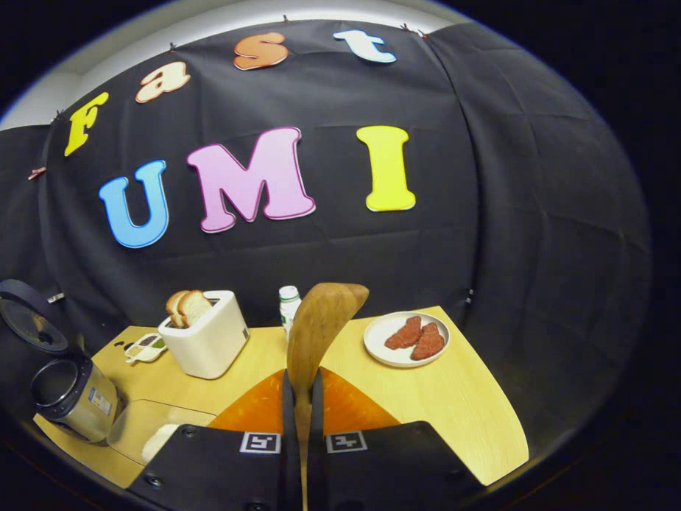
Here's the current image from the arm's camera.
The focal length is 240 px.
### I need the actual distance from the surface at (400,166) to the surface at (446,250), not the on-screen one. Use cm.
approximately 35.8 cm

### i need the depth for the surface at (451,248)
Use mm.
approximately 780 mm

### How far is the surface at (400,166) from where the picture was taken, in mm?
approximately 674 mm

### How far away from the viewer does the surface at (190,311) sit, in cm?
approximately 41.6 cm

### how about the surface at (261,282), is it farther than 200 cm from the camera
no

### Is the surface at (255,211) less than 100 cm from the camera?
yes

